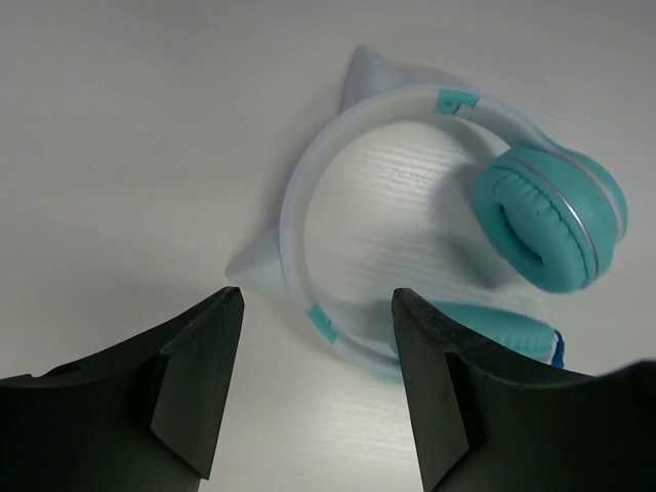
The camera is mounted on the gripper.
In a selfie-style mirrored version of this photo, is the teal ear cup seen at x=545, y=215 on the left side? Yes
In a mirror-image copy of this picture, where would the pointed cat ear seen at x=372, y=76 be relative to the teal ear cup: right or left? Right
